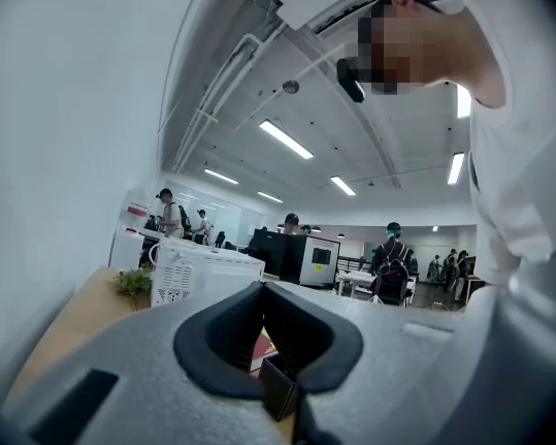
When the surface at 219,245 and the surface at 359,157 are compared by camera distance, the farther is the surface at 219,245.
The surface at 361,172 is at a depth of 4.50 m.
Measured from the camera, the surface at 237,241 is 5.74 m away.
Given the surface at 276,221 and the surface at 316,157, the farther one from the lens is the surface at 276,221.
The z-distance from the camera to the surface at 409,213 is 4.25 m.
